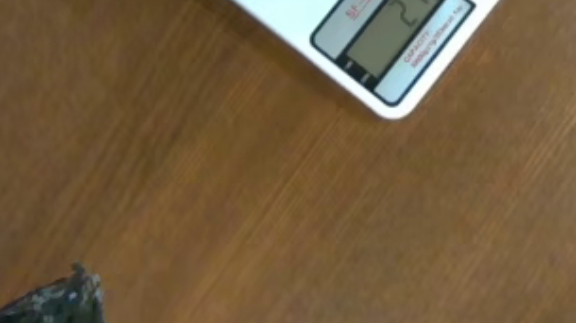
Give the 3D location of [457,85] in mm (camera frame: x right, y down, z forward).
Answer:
(89, -39, 312)

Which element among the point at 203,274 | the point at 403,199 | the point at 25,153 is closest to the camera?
the point at 403,199

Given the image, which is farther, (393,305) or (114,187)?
(114,187)

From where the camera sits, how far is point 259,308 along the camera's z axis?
334mm

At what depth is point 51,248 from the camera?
14.17 inches

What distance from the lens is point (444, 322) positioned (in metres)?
0.312

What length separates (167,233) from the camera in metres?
0.346

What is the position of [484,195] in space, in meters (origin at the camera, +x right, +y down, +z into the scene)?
(0.101, 0.018, 0.308)

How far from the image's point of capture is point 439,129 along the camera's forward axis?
31.4 cm

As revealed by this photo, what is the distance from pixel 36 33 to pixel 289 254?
0.617 ft

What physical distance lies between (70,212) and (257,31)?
0.140 meters

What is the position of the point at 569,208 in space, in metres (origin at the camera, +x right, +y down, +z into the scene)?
(0.144, 0.025, 0.298)

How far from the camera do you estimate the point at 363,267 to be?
0.322 meters

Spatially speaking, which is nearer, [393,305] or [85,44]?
[393,305]

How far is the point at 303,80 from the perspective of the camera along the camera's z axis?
330 millimetres

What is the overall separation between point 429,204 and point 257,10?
13.3cm

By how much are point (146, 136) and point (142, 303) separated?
0.287 feet

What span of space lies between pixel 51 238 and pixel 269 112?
135 mm

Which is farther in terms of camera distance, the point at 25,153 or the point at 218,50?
the point at 25,153

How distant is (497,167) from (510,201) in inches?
0.73

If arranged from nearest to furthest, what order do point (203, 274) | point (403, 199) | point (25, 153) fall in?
point (403, 199), point (203, 274), point (25, 153)

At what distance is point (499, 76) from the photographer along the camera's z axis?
307 millimetres

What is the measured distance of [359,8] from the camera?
0.993ft
